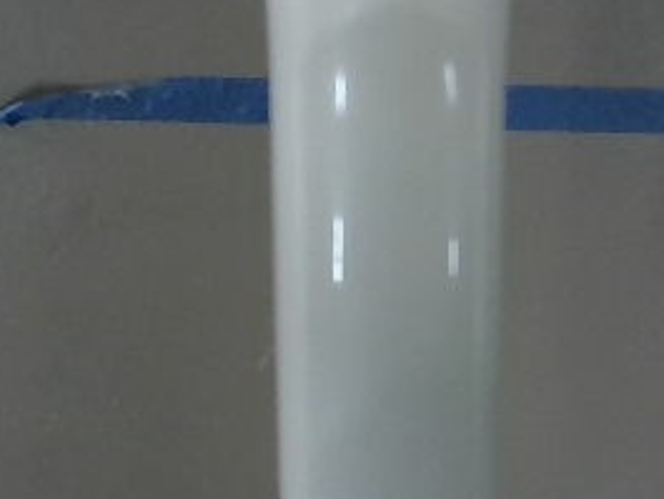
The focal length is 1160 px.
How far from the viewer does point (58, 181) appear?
226 mm

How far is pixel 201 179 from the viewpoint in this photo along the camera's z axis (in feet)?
0.75

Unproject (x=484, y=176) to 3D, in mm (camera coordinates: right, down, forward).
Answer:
(16, -8, 125)

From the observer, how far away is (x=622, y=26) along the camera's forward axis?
0.21 metres

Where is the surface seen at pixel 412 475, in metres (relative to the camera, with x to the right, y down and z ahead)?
(0.008, 0.024, 0.127)

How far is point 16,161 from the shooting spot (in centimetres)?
22.3

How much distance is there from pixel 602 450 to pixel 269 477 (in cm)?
7.8

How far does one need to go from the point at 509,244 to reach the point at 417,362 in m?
0.12

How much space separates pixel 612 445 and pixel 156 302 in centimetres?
11.1

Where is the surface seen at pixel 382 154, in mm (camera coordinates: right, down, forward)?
(5, -10, 119)

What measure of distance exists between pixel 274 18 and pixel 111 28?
9.0cm

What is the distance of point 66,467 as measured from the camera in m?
0.27

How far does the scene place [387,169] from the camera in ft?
0.39

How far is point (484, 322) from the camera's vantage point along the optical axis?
0.14 meters

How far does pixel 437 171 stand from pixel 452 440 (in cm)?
3.0

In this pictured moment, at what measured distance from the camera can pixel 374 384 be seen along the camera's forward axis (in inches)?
4.88

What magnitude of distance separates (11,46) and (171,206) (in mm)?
45

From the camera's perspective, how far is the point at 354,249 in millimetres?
121
